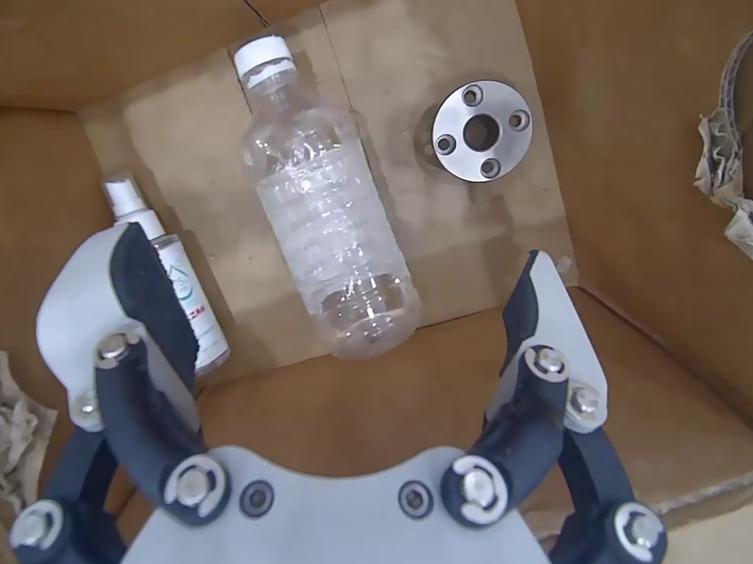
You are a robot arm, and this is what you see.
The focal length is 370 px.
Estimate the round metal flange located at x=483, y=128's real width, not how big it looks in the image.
6.1 centimeters or so.
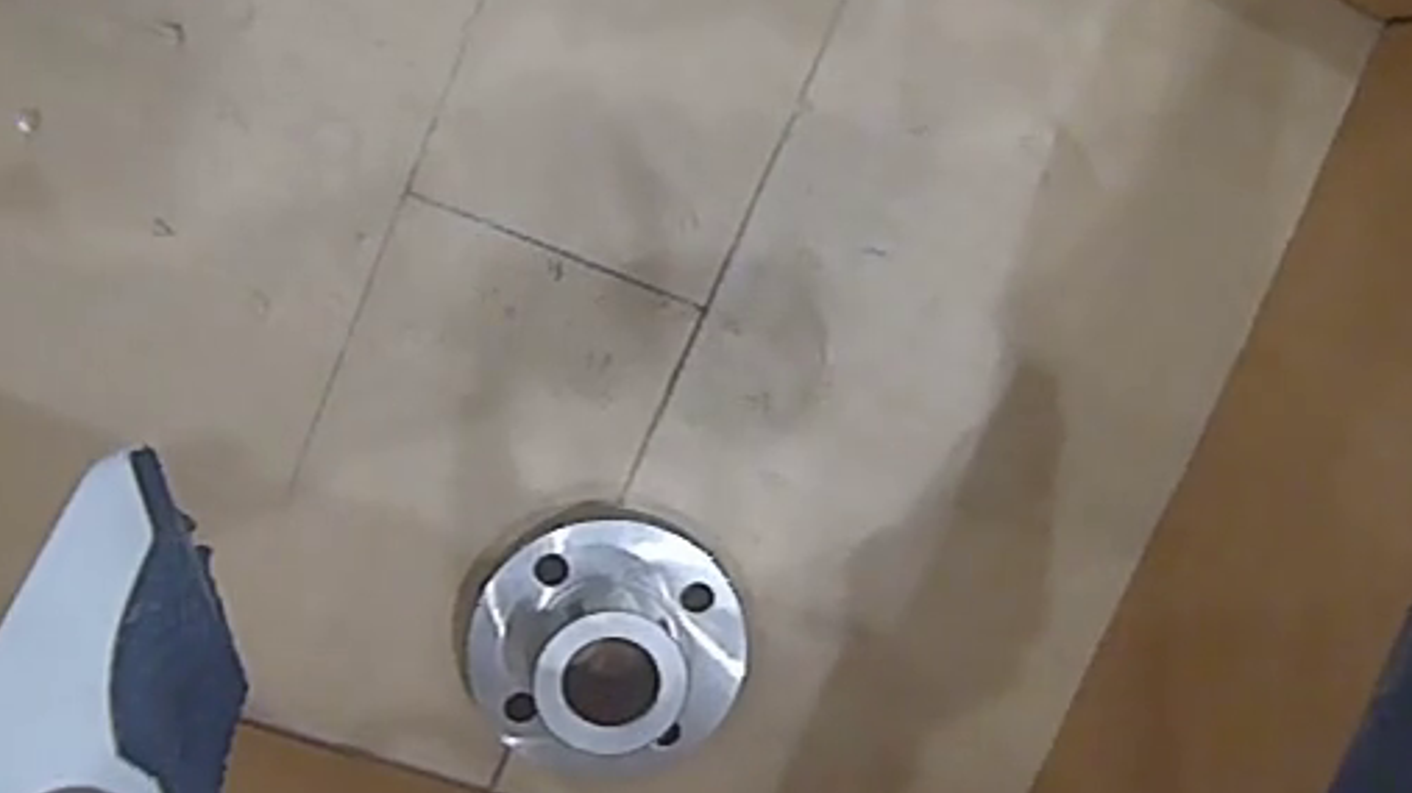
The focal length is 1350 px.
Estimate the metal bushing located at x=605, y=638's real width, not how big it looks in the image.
5.5 centimeters or so.
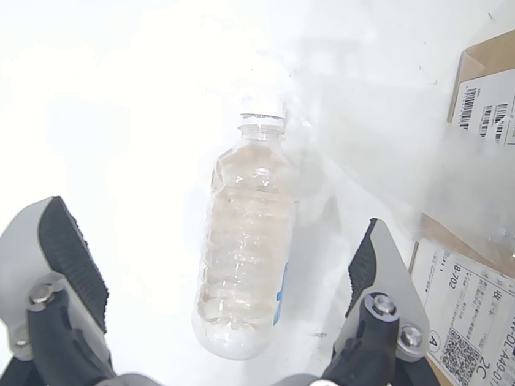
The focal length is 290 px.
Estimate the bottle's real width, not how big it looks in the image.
5.7 centimeters or so.
